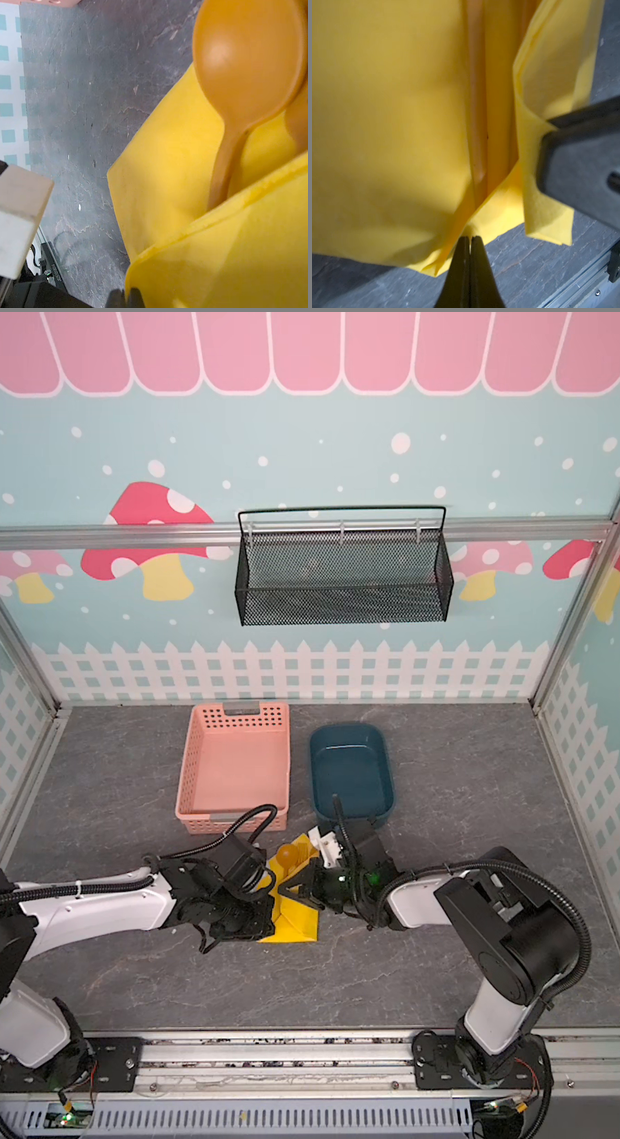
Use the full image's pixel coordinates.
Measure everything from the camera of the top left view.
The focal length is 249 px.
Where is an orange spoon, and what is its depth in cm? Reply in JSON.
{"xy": [250, 47], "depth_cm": 7.6}
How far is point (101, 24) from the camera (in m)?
0.19
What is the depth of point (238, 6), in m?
0.07
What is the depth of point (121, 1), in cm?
16.3
